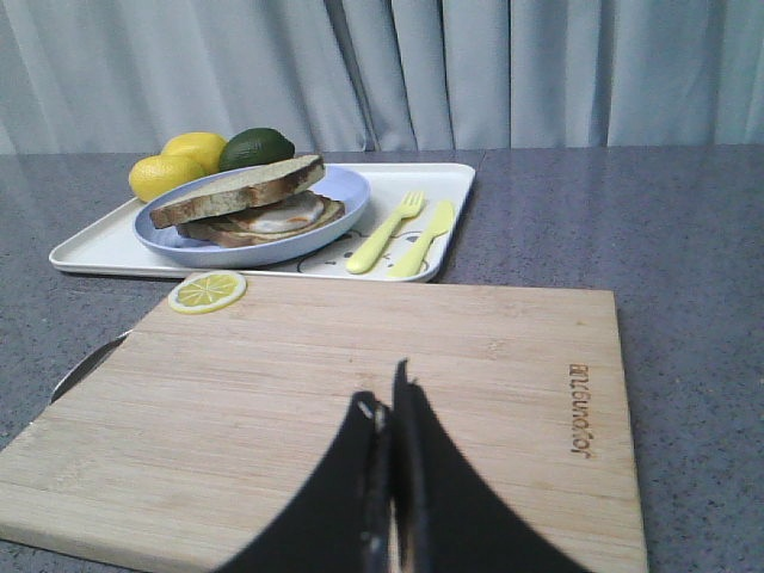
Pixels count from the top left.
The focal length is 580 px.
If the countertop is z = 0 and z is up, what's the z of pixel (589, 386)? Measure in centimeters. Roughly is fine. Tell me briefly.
It's 2cm up.
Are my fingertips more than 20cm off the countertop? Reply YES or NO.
NO
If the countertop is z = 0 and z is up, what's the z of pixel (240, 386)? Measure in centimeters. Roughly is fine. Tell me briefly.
Its height is 2cm.
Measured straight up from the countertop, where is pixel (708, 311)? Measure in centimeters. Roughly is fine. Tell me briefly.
Its height is 0cm.
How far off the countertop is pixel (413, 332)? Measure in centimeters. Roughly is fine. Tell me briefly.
It's 2cm up.
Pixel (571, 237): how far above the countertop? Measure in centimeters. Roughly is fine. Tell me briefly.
Its height is 0cm.
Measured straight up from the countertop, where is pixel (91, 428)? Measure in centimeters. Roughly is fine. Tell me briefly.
Its height is 2cm.
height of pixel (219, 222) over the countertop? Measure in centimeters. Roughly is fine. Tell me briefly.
Its height is 4cm.
